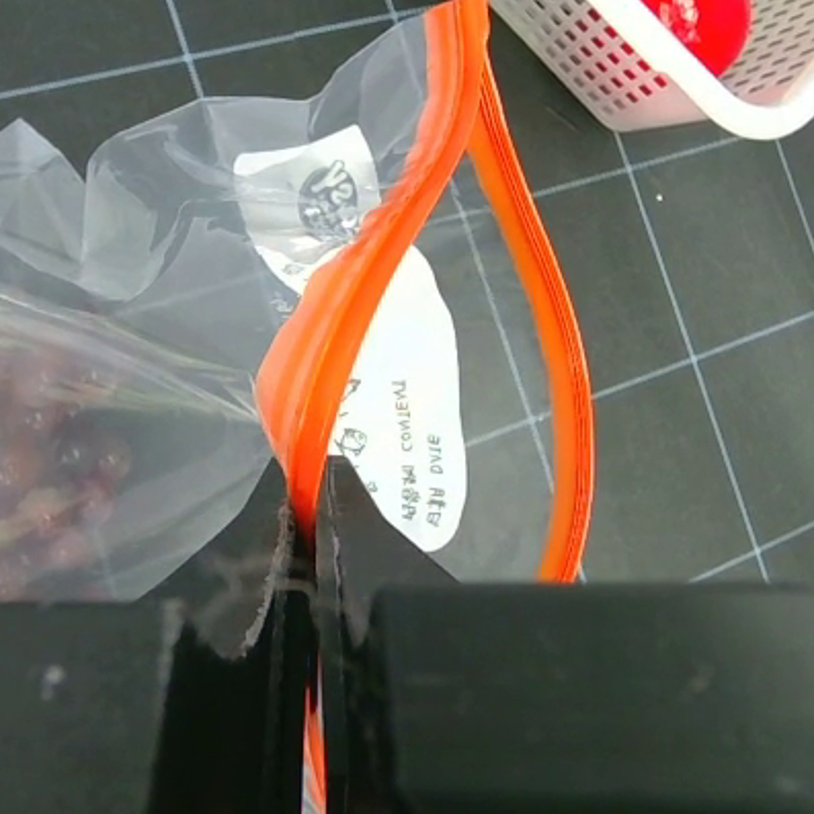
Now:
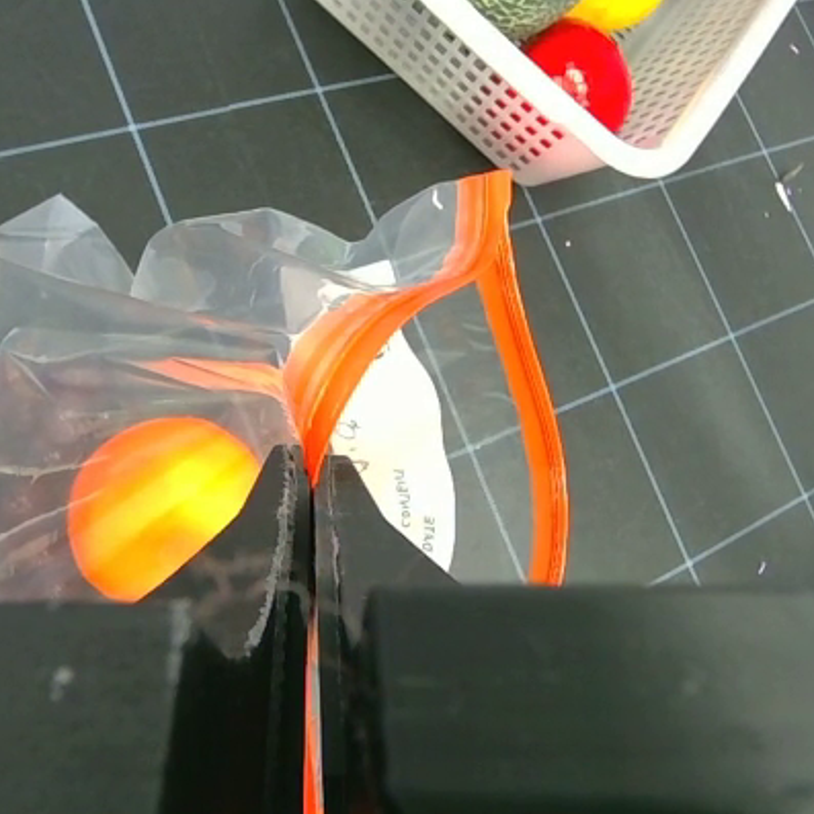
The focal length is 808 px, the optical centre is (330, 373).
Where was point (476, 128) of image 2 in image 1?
[567, 65]
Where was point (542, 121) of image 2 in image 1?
[643, 66]
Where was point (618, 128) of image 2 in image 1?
[728, 71]
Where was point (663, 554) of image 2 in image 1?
[729, 540]
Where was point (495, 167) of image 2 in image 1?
[585, 108]
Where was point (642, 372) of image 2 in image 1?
[728, 343]
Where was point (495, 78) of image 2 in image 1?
[593, 13]
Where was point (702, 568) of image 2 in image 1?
[769, 558]
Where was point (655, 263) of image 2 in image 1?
[755, 222]
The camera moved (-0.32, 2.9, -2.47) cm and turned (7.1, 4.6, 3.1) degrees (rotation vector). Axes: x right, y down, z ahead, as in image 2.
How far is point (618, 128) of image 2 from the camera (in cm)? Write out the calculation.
Same point in image 1: (728, 71)
Lens distortion: small
Corrected for the turn = (728, 71) rotated by (-7.1, -4.6, -3.1) degrees = (624, 171)
Shift in y = 171 - 128 = 43 px
Pixels from centre = 171 - 373 = -202 px
Depth = (focal length × move down - pixels from centre × move ahead) / shift = (808 × 2.9 - (-202) × (-2.47)) / 43 = (2343.2 - 498.94) / 43 = 1844.26 / 43 = 42.9 cm
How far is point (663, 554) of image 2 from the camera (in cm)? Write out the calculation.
Same point in image 1: (729, 540)
Lens distortion: small
Corrected for the turn = (729, 540) rotated by (-7.1, -4.6, -3.1) degrees = (673, 619)
Shift in y = 619 - 554 = 65 px
Pixels from centre = 619 - 373 = 246 px
Depth = (focal length × move down - pixels from centre × move ahead) / shift = (808 × 2.9 - 246 × (-2.47)) / 65 = (2343.2 - (-607.62)) / 65 = 2950.82 / 65 = 45.4 cm
